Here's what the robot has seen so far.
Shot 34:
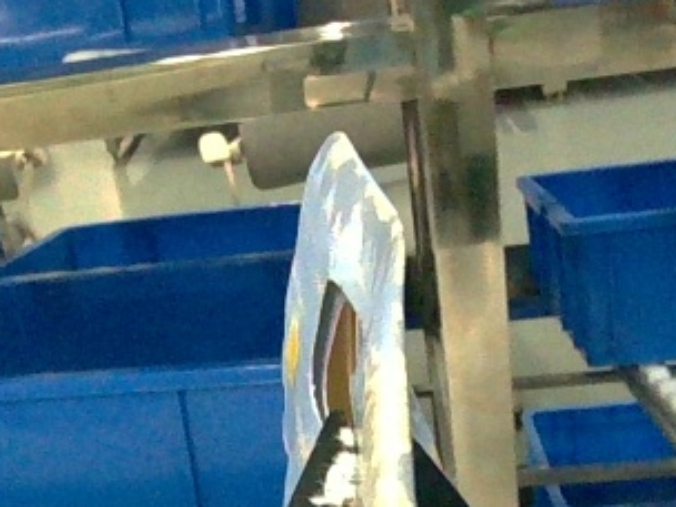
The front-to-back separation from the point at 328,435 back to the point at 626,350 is ninety-three centimetres.
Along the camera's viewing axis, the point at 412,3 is forty-five centimetres out.
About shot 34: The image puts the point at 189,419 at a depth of sixty-five centimetres.
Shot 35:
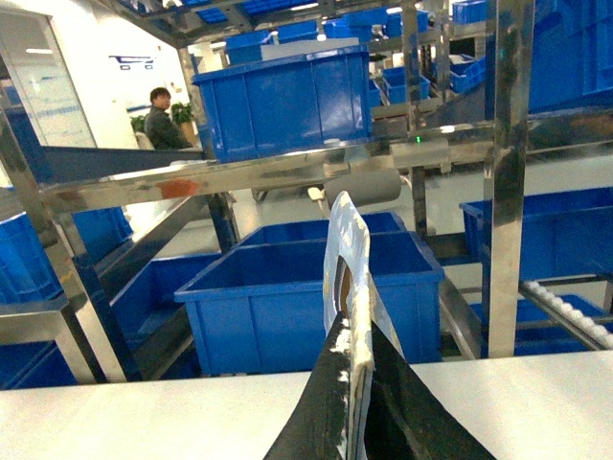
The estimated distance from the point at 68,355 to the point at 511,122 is seventy-eight centimetres.
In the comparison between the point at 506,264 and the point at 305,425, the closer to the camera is the point at 305,425.
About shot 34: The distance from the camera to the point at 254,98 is forty-seven centimetres.
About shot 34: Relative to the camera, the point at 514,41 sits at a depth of forty-five centimetres.
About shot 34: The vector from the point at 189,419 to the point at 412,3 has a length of thirty-five centimetres.
